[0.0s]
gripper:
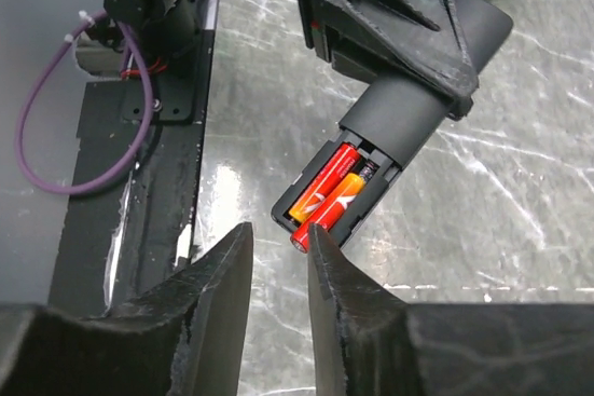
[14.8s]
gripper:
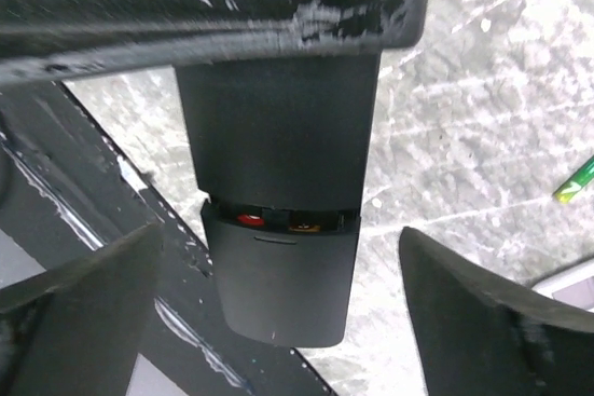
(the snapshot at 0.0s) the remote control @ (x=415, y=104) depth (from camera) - 19.8 centimeters
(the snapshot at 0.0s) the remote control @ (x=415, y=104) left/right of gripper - Right
